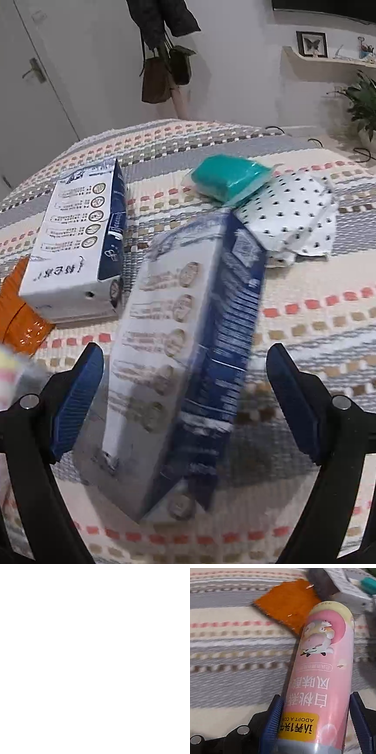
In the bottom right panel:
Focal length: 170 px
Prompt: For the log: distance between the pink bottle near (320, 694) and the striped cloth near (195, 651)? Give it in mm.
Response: Straight line: 132 millimetres.

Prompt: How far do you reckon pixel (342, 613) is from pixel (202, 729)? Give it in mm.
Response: ~160 millimetres

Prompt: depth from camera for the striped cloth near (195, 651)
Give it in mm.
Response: Looks like 158 millimetres.

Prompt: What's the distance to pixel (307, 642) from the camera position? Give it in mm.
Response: Approximately 130 millimetres.

